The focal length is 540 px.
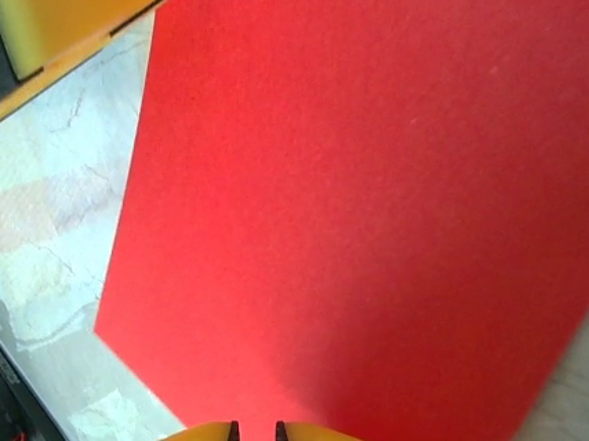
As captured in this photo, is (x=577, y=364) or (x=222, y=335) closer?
(x=577, y=364)

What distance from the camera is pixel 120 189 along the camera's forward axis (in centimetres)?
15.4

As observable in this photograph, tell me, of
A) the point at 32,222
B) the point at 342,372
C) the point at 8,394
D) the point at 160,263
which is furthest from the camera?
the point at 8,394

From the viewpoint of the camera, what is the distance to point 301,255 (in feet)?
0.337

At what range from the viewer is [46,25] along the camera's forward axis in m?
0.076

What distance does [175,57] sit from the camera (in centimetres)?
11.4

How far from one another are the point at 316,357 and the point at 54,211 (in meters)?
0.140

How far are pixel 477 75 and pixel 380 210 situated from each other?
2.5cm

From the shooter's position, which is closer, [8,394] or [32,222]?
[32,222]

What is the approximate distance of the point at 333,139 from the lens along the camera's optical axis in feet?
0.294

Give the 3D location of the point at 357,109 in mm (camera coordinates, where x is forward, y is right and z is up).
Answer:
(84, 9, 17)

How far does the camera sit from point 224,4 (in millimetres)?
99

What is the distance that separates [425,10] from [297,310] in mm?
60

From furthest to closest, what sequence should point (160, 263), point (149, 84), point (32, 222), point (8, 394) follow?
point (8, 394) → point (32, 222) → point (160, 263) → point (149, 84)

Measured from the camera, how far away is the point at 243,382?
0.131 metres

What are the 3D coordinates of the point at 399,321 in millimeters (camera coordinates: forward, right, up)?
(90, 17, -17)

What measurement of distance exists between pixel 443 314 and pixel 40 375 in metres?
0.318

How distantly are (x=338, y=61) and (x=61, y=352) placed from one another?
0.793 ft

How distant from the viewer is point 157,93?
0.404ft

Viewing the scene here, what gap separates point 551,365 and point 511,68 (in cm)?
3.9

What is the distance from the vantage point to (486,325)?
0.260 feet

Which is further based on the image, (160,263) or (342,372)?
(160,263)

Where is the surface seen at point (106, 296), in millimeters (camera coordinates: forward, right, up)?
(185, -66, -27)
